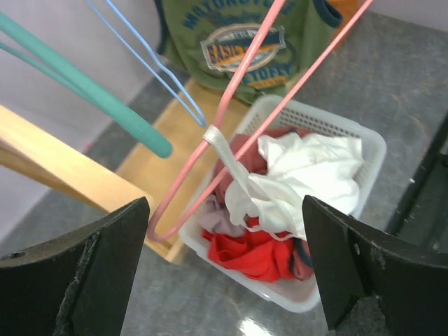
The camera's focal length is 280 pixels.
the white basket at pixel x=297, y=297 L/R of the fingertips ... right
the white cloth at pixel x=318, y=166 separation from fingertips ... 13.5 inches
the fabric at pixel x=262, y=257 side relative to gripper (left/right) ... right
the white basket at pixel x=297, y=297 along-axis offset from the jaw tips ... 1.4 inches
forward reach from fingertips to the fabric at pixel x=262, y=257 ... 3.4 inches
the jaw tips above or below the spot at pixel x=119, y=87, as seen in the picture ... below
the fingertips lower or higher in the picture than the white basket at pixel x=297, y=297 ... higher
